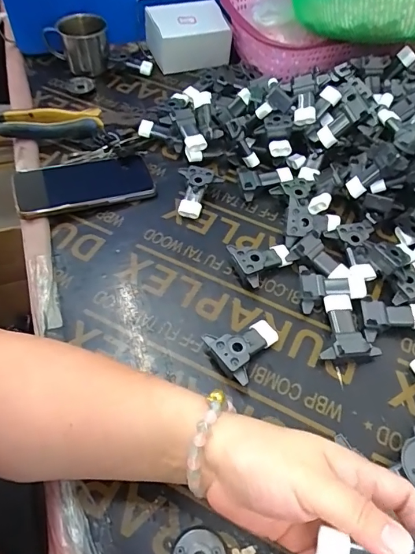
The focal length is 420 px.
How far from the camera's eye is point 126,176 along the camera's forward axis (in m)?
0.540

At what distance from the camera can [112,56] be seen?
25.64 inches

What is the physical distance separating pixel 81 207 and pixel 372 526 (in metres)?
0.412

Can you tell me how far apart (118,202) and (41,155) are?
0.139 metres

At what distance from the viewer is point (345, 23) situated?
538mm

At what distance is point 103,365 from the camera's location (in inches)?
12.74

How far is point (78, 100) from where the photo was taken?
1.996 feet

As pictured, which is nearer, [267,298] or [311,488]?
[311,488]

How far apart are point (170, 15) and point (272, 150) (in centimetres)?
31.0

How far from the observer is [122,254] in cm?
47.0

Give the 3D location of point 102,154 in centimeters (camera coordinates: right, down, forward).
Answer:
(-13.5, -15.8, 54.3)

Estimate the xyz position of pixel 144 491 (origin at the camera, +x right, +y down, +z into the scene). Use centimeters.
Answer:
(-5.0, 17.0, 33.6)

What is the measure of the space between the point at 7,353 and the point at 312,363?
27.0cm

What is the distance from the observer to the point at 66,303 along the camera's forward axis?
43.3 cm

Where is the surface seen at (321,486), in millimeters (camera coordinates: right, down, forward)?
(63, 115, 234)

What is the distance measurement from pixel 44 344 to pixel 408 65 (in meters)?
0.546

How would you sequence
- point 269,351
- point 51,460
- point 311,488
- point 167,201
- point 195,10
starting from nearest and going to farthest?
point 311,488, point 51,460, point 269,351, point 167,201, point 195,10

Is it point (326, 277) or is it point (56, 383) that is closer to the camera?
point (56, 383)

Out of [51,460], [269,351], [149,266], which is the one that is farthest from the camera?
[149,266]

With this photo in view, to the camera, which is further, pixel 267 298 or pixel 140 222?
pixel 140 222

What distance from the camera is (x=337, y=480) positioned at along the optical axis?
9.34 inches

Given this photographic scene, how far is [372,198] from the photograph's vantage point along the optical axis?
1.603 ft

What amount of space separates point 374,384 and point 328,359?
0.162 feet
